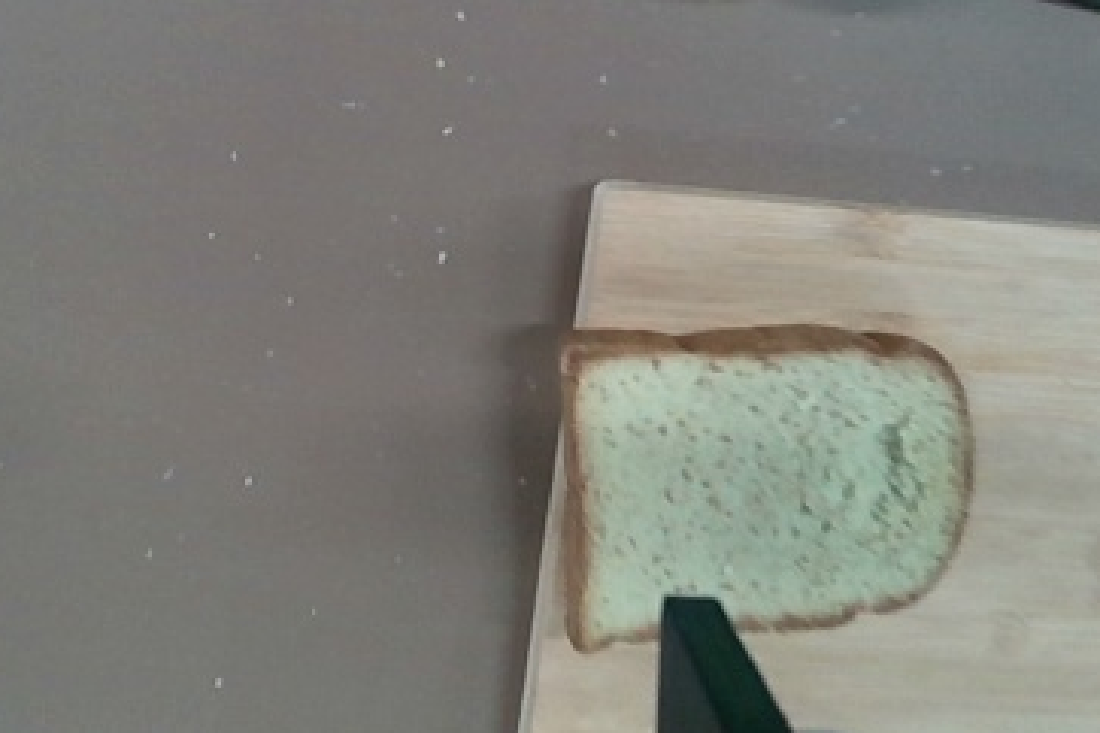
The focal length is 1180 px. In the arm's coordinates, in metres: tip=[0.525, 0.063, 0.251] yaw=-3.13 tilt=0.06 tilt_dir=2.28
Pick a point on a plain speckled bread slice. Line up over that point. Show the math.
Plain speckled bread slice: at (768, 483)
Where the gripper would land: (335, 250)
Error right in the picture ≈ 0.147 m
Error up in the picture ≈ -0.079 m
Picture right, in the arm's axes = (cos(yaw), sin(yaw)) = (cos(-3.13), sin(-3.13)) = (-1.000, -0.012)
Picture up, in the arm's axes = (-sin(yaw), cos(yaw)) = (0.012, -1.000)
Move = error right * picture right + error up * picture up = 0.147 * (-1.000, -0.012) + (-0.079) * (0.012, -1.000) = (-0.148, 0.077) m
Target = tip + move = (0.525, 0.063) + (-0.148, 0.077) = (0.377, 0.140) m
Distance to move = sqrt((-0.148)^2 + 0.077^2) = 0.167 m
Lined up already (within 0.02 m)? 0.167 >= 0.02, so no
